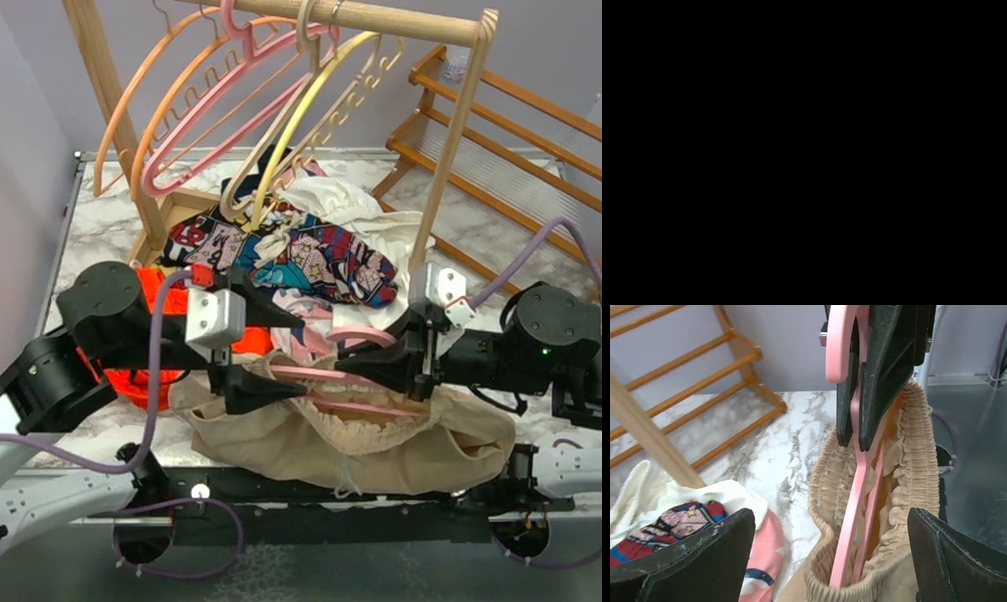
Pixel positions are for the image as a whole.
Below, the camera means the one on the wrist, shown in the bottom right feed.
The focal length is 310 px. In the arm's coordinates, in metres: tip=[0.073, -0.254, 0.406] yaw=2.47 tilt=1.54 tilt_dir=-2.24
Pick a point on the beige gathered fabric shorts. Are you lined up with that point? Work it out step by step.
Beige gathered fabric shorts: pixel (915, 445)
Going straight down, the gripper lands at: (839, 547)
Gap right in the image ≈ 0.067 m
Gap up in the image ≈ 0.126 m
Image right, in the arm's axes = (cos(yaw), sin(yaw)) = (cos(2.47), sin(2.47)) = (-0.783, 0.622)
Image up, in the arm's axes = (-sin(yaw), cos(yaw)) = (-0.622, -0.783)
Move = gap right × image right + gap up × image up = 0.067 × (-0.783, 0.622) + 0.126 × (-0.622, -0.783) = (-0.131, -0.057) m
Target = tip + move = (0.073, -0.254) + (-0.131, -0.057) = (-0.058, -0.311) m
Length of the move = √((-0.131)² + (-0.057)²) = 0.143 m
Lined up (within 0.02 m)? 0.143 ≥ 0.02, so no
